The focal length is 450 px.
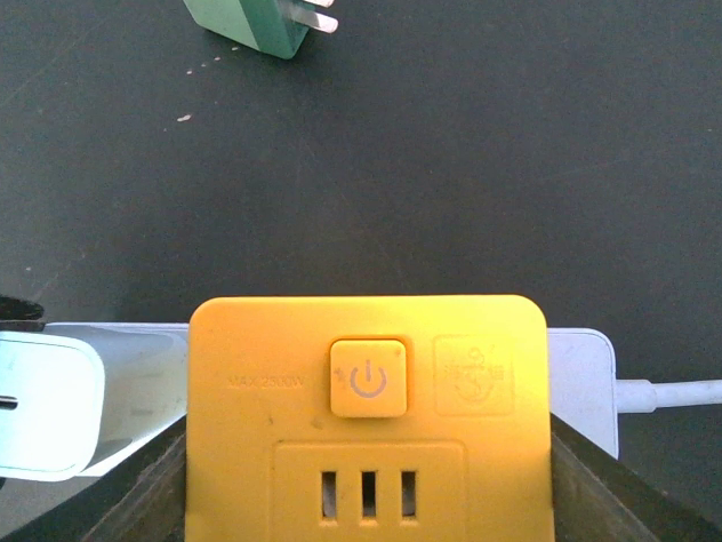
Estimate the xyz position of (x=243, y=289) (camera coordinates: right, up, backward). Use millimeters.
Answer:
(-44, -7, -166)

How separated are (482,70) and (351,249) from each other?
0.090 metres

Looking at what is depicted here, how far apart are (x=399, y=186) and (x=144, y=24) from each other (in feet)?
0.427

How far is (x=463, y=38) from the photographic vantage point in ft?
0.593

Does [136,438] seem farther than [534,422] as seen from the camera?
Yes

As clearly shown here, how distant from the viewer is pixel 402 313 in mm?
72

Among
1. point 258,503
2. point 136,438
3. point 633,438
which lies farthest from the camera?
point 633,438

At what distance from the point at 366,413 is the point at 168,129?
0.513 feet

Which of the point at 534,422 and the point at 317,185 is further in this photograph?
the point at 317,185

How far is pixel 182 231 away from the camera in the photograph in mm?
171

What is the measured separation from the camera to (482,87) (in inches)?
6.96

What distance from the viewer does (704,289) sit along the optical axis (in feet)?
0.526

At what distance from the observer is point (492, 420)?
0.233 ft

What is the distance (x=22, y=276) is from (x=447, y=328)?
17.6 centimetres

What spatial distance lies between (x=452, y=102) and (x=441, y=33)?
0.101ft

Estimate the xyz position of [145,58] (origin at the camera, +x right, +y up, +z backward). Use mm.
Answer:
(-90, 89, -184)

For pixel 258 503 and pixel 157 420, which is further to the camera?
pixel 157 420

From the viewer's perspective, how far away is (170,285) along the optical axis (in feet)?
0.549

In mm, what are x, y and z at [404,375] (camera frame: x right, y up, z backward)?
(7, -16, -69)

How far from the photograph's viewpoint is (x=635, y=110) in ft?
0.567

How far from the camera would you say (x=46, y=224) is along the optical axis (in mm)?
173

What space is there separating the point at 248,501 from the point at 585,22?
20.6 centimetres

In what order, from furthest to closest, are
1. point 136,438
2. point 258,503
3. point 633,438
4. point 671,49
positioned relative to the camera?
point 671,49 → point 633,438 → point 136,438 → point 258,503
